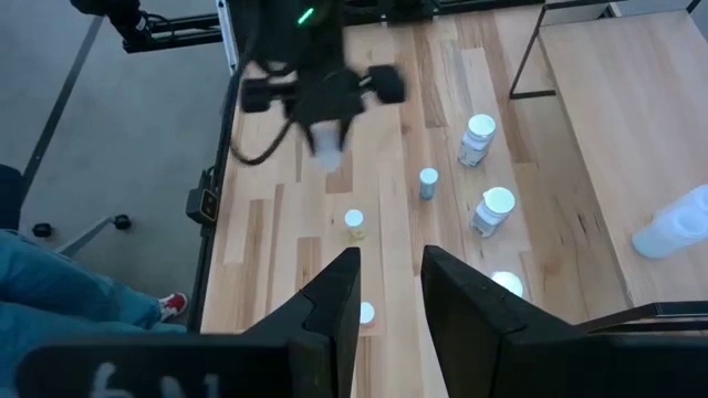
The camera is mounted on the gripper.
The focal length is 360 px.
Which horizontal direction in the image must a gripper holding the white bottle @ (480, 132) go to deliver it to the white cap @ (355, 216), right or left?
left
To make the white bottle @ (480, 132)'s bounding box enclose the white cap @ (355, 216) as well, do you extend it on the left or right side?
left
